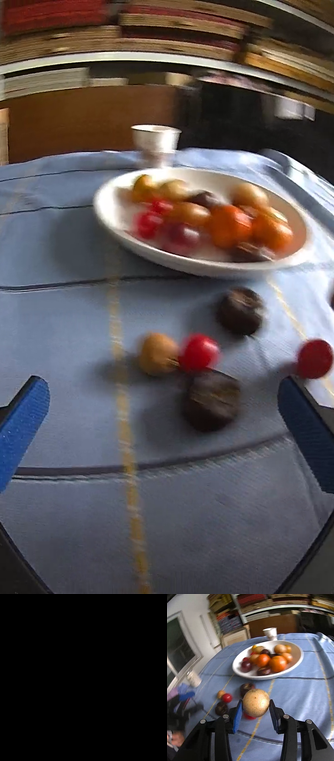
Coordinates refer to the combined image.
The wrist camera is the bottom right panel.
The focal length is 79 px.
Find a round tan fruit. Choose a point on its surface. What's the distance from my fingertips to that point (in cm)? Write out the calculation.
Where the fingertips would meet: pixel (257, 703), depth: about 12.9 cm
Round tan fruit: pixel (255, 702), depth: about 10.5 cm
Forward = object depth - fingertip depth = 10.5 - 12.9 = -2.4 cm
Right of the fingertips: about -0.2 cm
Down from the fingertips: about -0.8 cm
Straight-line distance = sqrt(forward^2 + right^2 + down^2) = sqrt((-2.4)^2 + (-0.2)^2 + (-0.8)^2) = 2.5 cm
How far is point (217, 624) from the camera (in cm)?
123.4
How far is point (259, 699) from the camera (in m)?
0.107
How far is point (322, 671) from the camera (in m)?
0.181
